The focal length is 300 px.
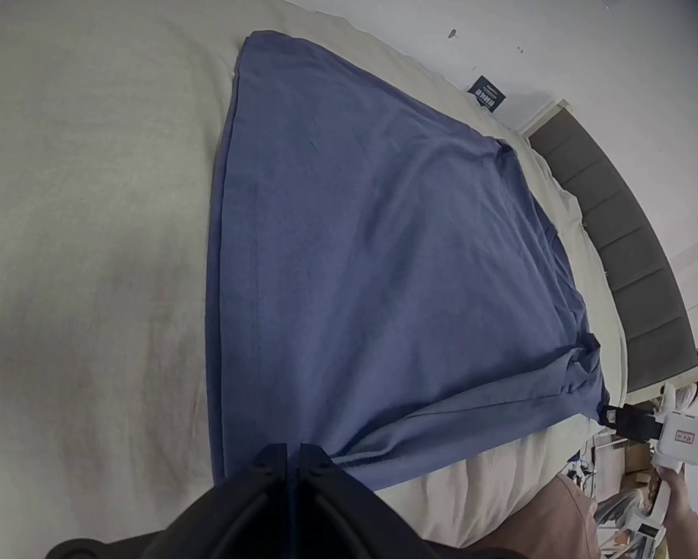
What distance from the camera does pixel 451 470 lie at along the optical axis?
0.168 meters

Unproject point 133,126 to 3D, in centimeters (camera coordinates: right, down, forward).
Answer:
(-14.0, -11.4, 15.0)

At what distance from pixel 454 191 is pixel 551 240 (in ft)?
1.058

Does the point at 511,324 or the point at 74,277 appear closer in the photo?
the point at 74,277

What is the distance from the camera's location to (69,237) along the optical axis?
0.337 ft

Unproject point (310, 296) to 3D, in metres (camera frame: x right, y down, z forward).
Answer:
(-0.021, 0.009, 0.161)

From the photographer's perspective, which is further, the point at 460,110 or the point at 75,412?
the point at 460,110

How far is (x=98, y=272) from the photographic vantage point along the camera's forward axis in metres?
0.106

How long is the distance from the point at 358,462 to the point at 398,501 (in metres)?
0.044

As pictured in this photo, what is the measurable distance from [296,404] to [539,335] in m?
0.290

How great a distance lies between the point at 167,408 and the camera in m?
0.101

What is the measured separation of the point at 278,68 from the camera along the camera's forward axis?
10.28 inches

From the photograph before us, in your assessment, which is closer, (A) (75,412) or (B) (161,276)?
(A) (75,412)

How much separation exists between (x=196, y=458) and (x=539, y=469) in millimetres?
330

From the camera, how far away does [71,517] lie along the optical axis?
5.4cm

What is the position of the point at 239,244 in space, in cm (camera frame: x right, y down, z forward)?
(-5.9, -2.0, 15.2)

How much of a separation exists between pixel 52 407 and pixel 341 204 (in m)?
0.207

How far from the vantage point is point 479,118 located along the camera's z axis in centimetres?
75.3

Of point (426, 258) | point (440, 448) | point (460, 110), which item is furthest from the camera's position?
point (460, 110)

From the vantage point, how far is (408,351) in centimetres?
18.6

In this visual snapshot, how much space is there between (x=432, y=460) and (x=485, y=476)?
0.076 meters

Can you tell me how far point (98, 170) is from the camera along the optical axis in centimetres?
12.5

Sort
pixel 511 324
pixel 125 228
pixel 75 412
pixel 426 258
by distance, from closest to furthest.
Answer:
pixel 75 412, pixel 125 228, pixel 426 258, pixel 511 324
